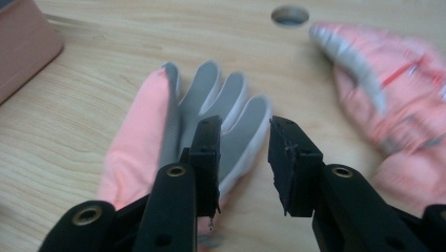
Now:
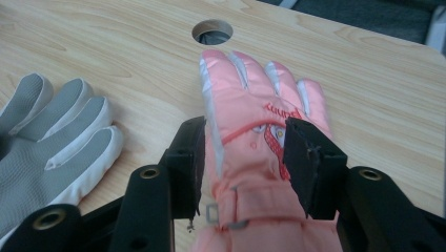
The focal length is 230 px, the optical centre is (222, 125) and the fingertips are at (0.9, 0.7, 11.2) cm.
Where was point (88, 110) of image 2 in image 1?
[232, 84]
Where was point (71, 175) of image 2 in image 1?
[245, 137]
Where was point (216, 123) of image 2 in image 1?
[373, 69]
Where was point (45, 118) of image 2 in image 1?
[196, 96]
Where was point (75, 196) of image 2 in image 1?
[254, 156]
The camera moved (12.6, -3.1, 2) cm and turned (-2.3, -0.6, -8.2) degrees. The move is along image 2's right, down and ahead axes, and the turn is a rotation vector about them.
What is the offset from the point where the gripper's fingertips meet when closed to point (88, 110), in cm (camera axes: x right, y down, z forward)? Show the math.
In image 1: (232, 84)
Lens distortion: small
Corrected for the turn = (232, 84) rotated by (2.3, 0.6, 8.2) degrees = (241, 76)
Shift in x = 241 - 88 = 153 px
Pixels from centre = 241 - 222 = 19 px
Depth = (focal length * move right - pixels from centre * move ahead) / shift = (230 * 12.6 - 19 * 2) / 153 = (2898 - 38) / 153 = 2860 / 153 = 18.7 cm
Right of the camera = (x - centre x) * depth / focal length = (88 - 222) * 18.7 / 230 = -10.9 cm
Down from the camera = (y - centre y) * depth / focal length = (110 - 125) * 18.7 / 230 = -1.2 cm
Offset = (right, down, depth) - fingertips = (-10.9, -1.2, 18.7) - (0.9, 0.7, 11.2) = (-11.8, -1.9, 7.5) cm
If I closed now, would that point be between the fingertips? no
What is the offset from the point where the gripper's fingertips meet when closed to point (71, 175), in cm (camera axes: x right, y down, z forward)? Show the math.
In image 1: (245, 137)
Lens distortion: small
Corrected for the turn = (245, 137) rotated by (2.3, 0.6, 8.2) degrees = (246, 131)
Shift in x = 246 - 71 = 175 px
Pixels from centre = 246 - 222 = 24 px
Depth = (focal length * move right - pixels from centre * move ahead) / shift = (230 * 12.6 - 24 * 2) / 175 = (2898 - 48) / 175 = 2850 / 175 = 16.3 cm
Right of the camera: about -10.9 cm
Down from the camera: about 3.6 cm
Offset = (right, down, depth) - fingertips = (-10.9, 3.6, 16.3) - (0.9, 0.7, 11.2) = (-11.8, 2.9, 5.1) cm
If I closed now, would that point be between the fingertips? no
